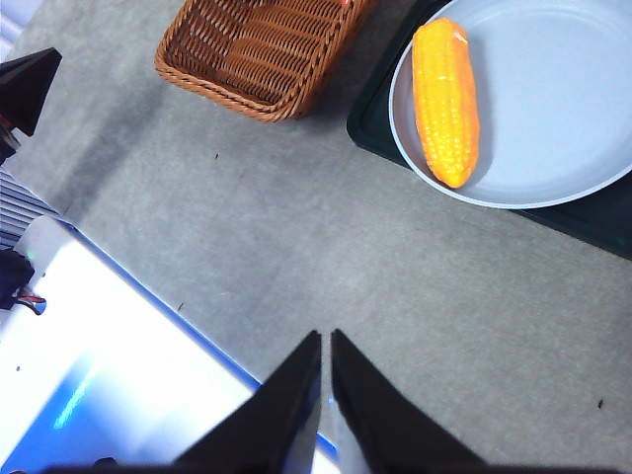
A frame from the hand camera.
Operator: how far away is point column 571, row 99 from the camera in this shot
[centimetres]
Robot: 33.2 centimetres
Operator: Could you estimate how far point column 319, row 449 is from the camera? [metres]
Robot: 0.334 metres
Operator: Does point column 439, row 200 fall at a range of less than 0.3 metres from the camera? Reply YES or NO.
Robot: NO
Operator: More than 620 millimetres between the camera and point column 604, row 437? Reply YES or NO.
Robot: NO
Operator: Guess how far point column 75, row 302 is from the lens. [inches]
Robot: 18.8 inches
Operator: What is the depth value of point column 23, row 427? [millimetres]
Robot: 456 millimetres
